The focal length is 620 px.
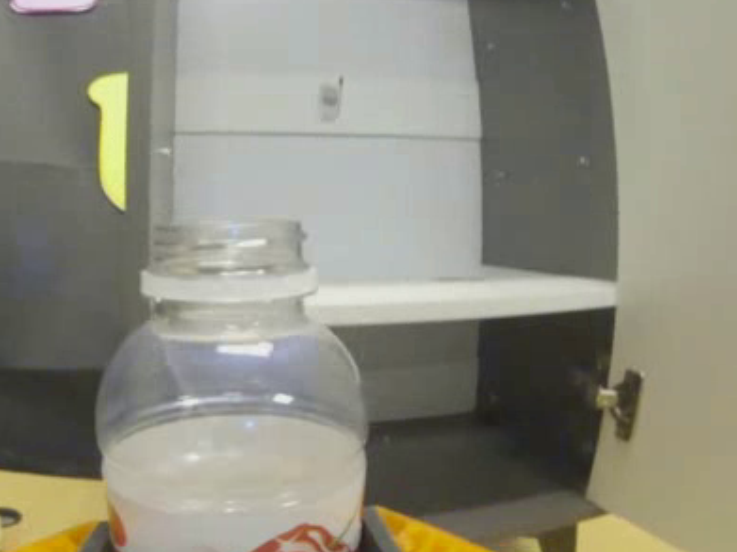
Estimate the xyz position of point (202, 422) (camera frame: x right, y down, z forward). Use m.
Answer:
(-0.029, 0.031, 0.105)

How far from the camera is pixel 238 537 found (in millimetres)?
101

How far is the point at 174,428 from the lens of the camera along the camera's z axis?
0.105 m

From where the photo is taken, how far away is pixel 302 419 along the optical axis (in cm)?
11.0

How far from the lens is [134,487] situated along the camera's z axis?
103 millimetres

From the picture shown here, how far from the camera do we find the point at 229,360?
10.9cm

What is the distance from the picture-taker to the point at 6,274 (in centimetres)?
55.2

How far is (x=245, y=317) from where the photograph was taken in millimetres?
110

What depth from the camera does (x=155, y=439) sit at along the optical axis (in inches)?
4.10

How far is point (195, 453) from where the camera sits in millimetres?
103
